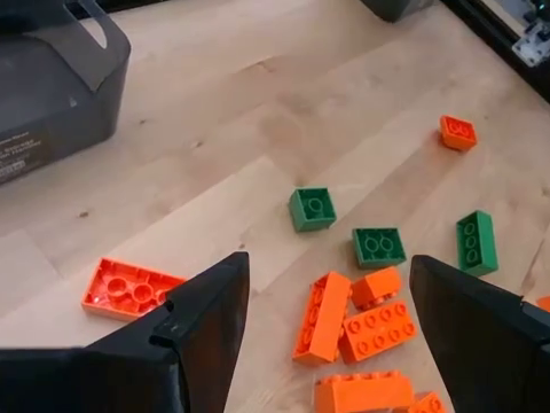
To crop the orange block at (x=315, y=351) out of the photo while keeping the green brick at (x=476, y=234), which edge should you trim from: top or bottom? bottom
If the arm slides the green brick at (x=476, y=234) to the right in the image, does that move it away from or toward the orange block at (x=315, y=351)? away from
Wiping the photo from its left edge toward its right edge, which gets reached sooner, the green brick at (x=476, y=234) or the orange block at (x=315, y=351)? the orange block
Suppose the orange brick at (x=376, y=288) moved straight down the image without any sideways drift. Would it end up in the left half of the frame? no
